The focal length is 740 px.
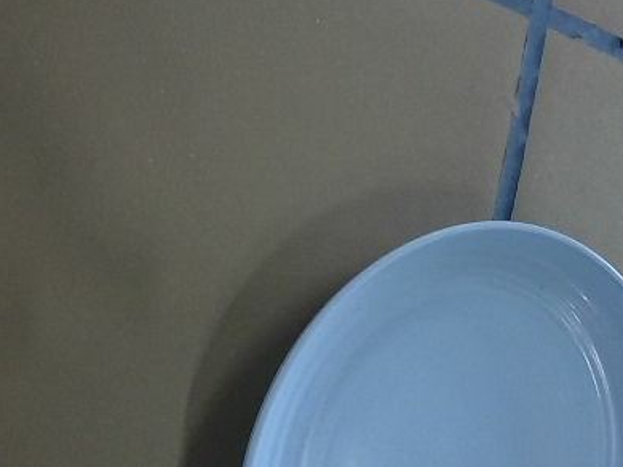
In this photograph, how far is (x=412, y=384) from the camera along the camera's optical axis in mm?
280

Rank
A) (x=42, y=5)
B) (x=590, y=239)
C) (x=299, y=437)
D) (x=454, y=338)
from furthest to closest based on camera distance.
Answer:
(x=590, y=239) > (x=454, y=338) > (x=299, y=437) > (x=42, y=5)

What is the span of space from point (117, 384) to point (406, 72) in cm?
15.2

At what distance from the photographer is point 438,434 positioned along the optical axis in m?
0.285

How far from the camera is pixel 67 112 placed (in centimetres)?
23.3

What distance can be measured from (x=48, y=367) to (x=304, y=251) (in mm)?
91

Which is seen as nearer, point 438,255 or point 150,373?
point 150,373

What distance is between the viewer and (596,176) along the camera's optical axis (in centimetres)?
32.2

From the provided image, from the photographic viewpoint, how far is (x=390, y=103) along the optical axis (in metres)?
0.279

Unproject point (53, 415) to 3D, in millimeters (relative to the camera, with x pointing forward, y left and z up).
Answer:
(233, 79, -55)

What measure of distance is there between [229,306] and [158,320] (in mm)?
24

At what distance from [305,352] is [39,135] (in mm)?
106

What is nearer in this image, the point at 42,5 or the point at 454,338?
the point at 42,5

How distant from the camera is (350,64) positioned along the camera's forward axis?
0.272 metres

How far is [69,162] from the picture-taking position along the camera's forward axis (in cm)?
23.3

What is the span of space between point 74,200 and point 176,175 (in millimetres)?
33

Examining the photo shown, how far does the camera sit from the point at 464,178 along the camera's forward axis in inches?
11.54

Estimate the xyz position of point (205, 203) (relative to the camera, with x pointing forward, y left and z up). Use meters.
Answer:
(0.251, 0.035, 0.010)

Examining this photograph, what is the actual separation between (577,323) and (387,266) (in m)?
0.108

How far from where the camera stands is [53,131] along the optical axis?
0.232 m

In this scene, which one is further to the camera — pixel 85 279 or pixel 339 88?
pixel 339 88

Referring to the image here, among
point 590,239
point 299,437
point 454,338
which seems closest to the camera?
point 299,437

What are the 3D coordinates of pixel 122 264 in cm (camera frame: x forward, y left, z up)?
(24.0, 6.0, -1.0)
